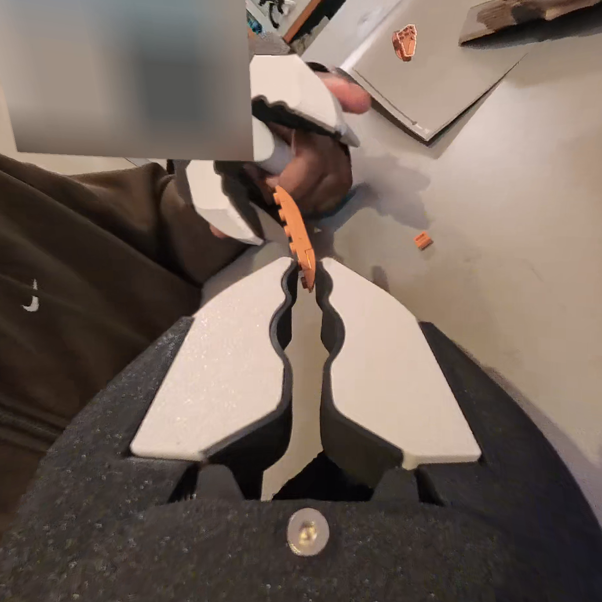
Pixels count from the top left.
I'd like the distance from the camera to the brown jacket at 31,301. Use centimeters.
Its depth is about 27.4 cm.
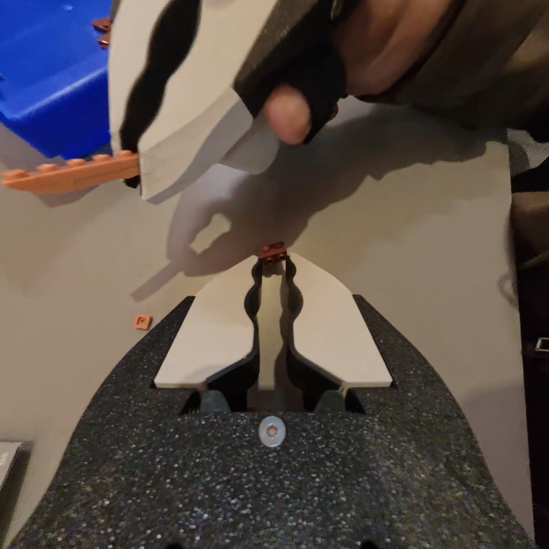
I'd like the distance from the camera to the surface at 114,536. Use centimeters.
Its depth is about 3.7 cm.
